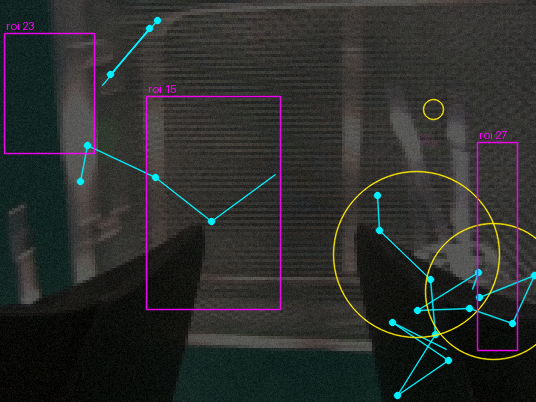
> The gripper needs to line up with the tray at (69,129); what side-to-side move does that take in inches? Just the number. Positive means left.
5.1
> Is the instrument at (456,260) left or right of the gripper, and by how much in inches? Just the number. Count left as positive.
-5.2
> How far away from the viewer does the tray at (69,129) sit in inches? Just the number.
8.6
